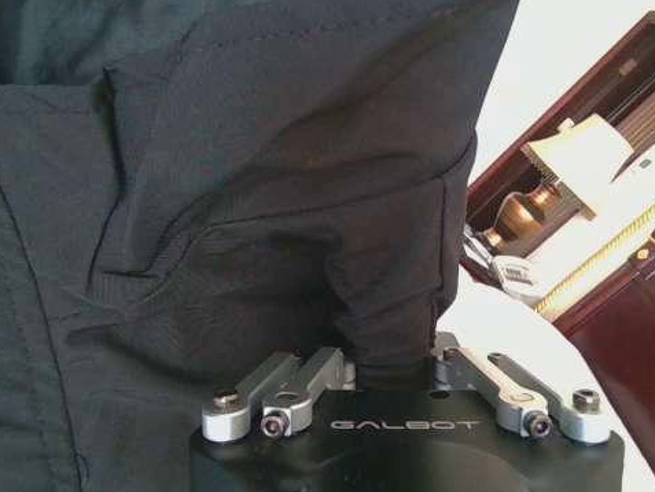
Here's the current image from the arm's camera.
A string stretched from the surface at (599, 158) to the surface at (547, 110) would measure 146 centimetres.
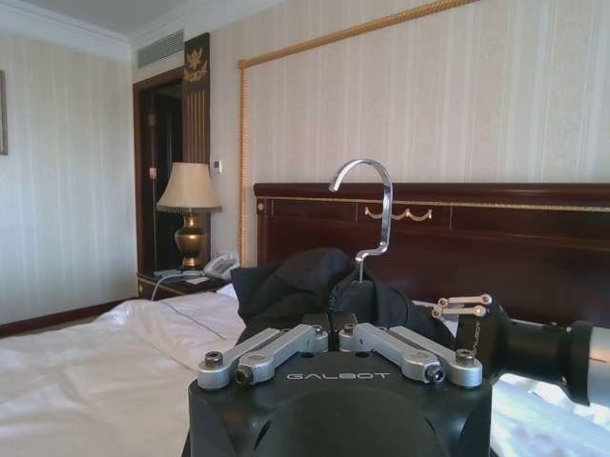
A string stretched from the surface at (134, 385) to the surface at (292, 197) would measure 139 centimetres.
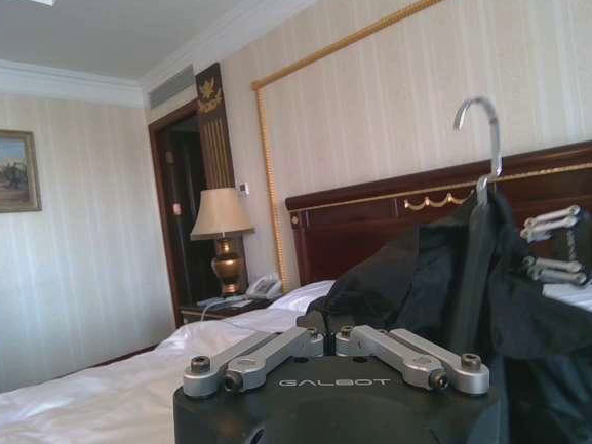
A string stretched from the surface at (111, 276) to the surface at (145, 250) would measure 38 centimetres.
